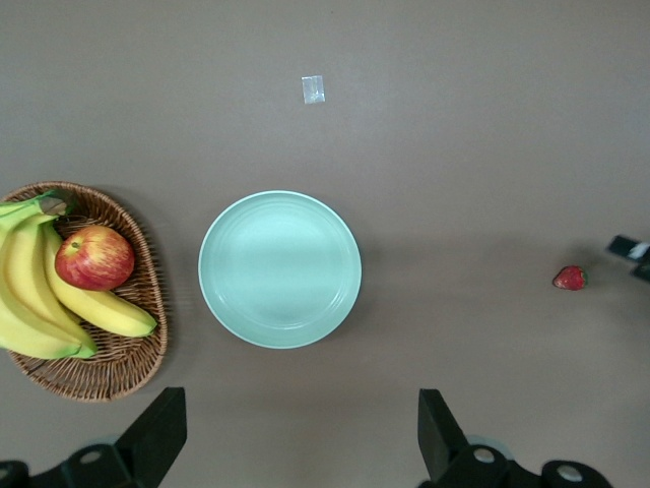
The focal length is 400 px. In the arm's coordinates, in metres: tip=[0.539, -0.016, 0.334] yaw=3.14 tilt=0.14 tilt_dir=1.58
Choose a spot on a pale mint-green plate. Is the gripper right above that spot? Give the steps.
Pale mint-green plate: at (280, 259)
Spot straight below the gripper: (319, 237)
Error right in the image ≈ -0.049 m
Error up in the image ≈ -0.027 m
Image right, in the arm's axes = (cos(yaw), sin(yaw)) = (cos(3.14), sin(3.14)) = (-1.000, 0.002)
Image up, in the arm's axes = (-sin(yaw), cos(yaw)) = (-0.002, -1.000)
Move = error right * image right + error up * image up = -0.049 * (-1.000, 0.002) + (-0.027) * (-0.002, -1.000) = (0.049, 0.027) m
New position = tip + move = (0.539, -0.016) + (0.049, 0.027) = (0.588, 0.011) m
Distance to move = sqrt(0.049^2 + 0.027^2) = 0.056 m
Lined up (within 0.02 m)? 0.056 >= 0.02, so no
